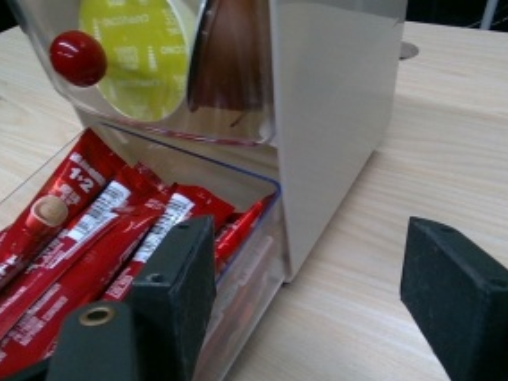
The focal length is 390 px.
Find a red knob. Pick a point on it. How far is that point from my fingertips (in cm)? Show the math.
Where the fingertips would meet: pixel (302, 237), depth ≈ 11.2 cm
Red knob: pixel (77, 56), depth ≈ 12.4 cm
Forward = object depth - fingertip depth = 12.4 - 11.2 = 1.2 cm
Right of the fingertips ≈ -7.1 cm
Down from the fingertips ≈ -5.7 cm
Straight-line distance = sqrt(forward^2 + right^2 + down^2) = sqrt(1.2^2 + (-7.1)^2 + (-5.7)^2) = 9.2 cm
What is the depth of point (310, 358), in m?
0.193
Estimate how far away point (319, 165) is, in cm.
18.2
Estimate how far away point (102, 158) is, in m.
0.206
